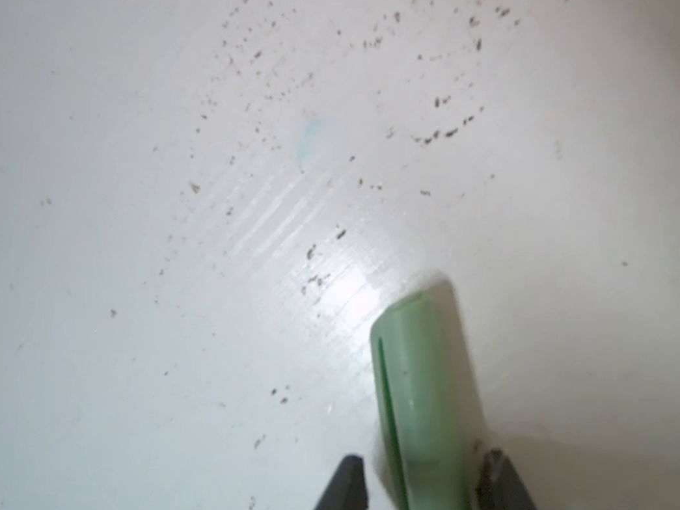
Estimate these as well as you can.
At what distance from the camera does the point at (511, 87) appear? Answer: 8.6 cm.
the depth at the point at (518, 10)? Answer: 8.4 cm.
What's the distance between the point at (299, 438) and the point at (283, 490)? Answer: 1.4 cm.
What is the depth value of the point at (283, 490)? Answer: 12.0 cm.
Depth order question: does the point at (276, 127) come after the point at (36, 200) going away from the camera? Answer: No.
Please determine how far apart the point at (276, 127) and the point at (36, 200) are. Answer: 8.7 cm.
